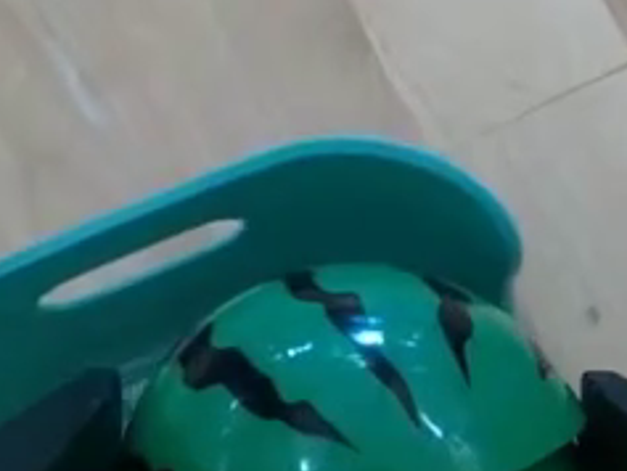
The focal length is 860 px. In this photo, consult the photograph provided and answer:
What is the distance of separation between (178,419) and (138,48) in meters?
0.104

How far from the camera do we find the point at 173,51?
0.171 meters

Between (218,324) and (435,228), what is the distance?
1.85 inches

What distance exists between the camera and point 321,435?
0.263ft

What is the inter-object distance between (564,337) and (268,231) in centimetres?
6.6

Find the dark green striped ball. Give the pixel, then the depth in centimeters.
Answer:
(345, 459), 7.9 centimeters

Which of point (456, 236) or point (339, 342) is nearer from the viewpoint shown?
point (339, 342)

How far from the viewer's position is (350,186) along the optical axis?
0.122m

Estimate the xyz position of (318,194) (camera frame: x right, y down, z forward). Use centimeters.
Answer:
(0.1, -0.6, 12.2)

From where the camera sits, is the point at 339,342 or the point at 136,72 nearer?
the point at 339,342

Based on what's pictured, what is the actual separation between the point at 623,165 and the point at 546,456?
9.3 centimetres

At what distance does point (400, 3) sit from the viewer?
17.0 cm

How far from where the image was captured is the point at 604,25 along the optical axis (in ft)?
0.551

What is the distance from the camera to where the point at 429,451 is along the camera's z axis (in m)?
0.080

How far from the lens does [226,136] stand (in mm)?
168

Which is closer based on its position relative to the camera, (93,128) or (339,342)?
(339,342)

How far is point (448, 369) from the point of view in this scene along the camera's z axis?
0.281ft

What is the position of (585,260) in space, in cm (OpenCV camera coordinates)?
(5.1, 0.5, 16.2)
